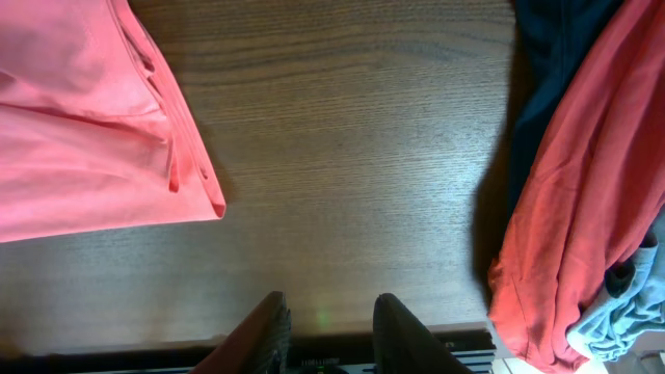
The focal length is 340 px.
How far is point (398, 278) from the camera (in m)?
0.338
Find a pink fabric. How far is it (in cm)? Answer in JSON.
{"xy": [107, 167], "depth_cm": 26.6}
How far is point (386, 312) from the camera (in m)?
0.092
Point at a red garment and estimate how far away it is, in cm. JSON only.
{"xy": [589, 204], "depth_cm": 22.8}
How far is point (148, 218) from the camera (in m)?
0.293
